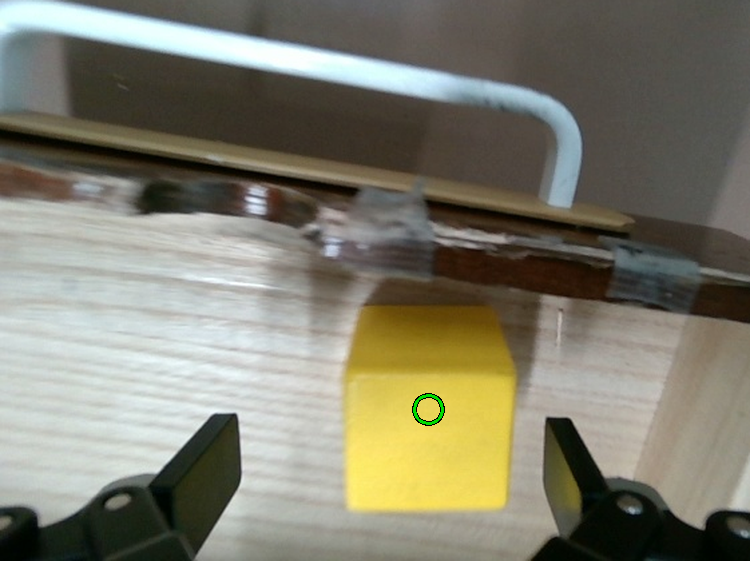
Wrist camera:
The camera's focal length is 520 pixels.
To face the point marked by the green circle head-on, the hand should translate 1.0 centimeters to the right and 1.4 centimeters up.
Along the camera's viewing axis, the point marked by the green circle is 14.8 centimeters out.
